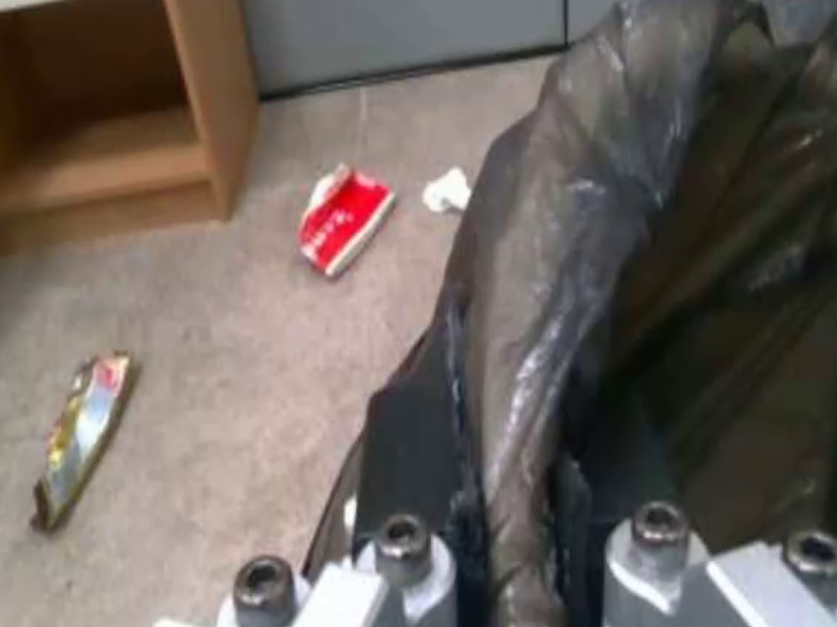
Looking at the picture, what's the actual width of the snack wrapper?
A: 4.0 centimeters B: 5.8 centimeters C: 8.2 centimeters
B
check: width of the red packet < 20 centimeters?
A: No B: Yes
B
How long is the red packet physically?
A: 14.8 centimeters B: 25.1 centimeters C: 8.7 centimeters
A
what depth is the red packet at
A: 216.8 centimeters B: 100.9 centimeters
B
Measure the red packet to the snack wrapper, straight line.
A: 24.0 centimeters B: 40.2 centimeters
B
